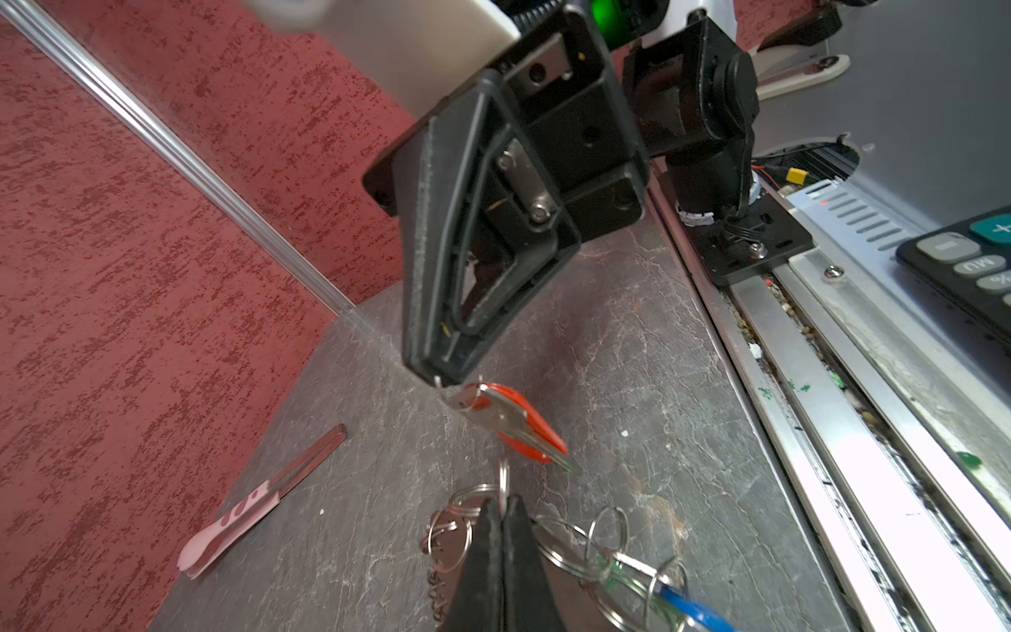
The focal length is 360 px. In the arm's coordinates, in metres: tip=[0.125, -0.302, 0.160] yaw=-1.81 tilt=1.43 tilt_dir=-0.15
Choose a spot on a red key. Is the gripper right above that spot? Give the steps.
Red key: at (514, 422)
Going straight down, the gripper lands: below the image
Gap right in the image ≈ 0.009 m
Gap up in the image ≈ 0.022 m
Image right, in the arm's axes = (cos(yaw), sin(yaw)) = (cos(-1.81), sin(-1.81)) = (-0.237, -0.972)
Image up, in the arm's axes = (-sin(yaw), cos(yaw)) = (0.972, -0.237)
Move = gap right * image right + gap up * image up = 0.009 * (-0.237, -0.972) + 0.022 * (0.972, -0.237) = (0.019, -0.014) m
New position = tip + move = (0.125, -0.302) + (0.019, -0.014) = (0.144, -0.316) m
Length of the move = sqrt(0.019^2 + (-0.014)^2) = 0.024 m
Lined up (within 0.02 m)? 0.024 >= 0.02, so no
